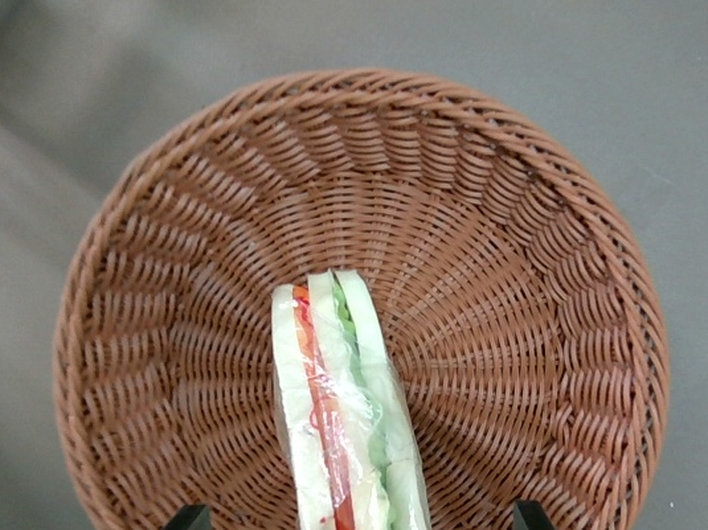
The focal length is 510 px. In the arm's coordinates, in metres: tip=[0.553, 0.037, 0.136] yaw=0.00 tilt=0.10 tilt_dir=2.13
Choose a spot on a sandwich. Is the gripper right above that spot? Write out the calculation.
Sandwich: pixel (347, 434)
Where the gripper would land: (369, 451)
Gap right in the image ≈ -0.009 m
Gap up in the image ≈ 0.005 m
Image right, in the arm's axes = (cos(yaw), sin(yaw)) = (cos(0.00), sin(0.00)) = (1.000, 0.000)
Image up, in the arm's axes = (-sin(yaw), cos(yaw)) = (0.000, 1.000)
Move = gap right × image right + gap up × image up = -0.009 × (1.000, 0.000) + 0.005 × (0.000, 1.000) = (-0.009, 0.005) m
Goal = tip + move = (0.553, 0.037) + (-0.009, 0.005) = (0.544, 0.042) m
Length of the move = √((-0.009)² + 0.005²) = 0.010 m
Lined up (within 0.02 m)? 0.010 < 0.02, so yes
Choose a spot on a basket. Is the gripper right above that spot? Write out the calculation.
Basket: pixel (526, 249)
Where the gripper would land: (369, 451)
Gap right in the image ≈ 0.077 m
Gap up in the image ≈ 0.081 m
Image right, in the arm's axes = (cos(yaw), sin(yaw)) = (cos(0.00), sin(0.00)) = (1.000, 0.000)
Image up, in the arm's axes = (-sin(yaw), cos(yaw)) = (0.000, 1.000)
Move = gap right × image right + gap up × image up = 0.077 × (1.000, 0.000) + 0.081 × (0.000, 1.000) = (0.077, 0.081) m
Goal = tip + move = (0.553, 0.037) + (0.077, 0.081) = (0.630, 0.118) m
Length of the move = √(0.077² + 0.081²) = 0.112 m
Lined up (within 0.02 m)? 0.112 ≥ 0.02, so no
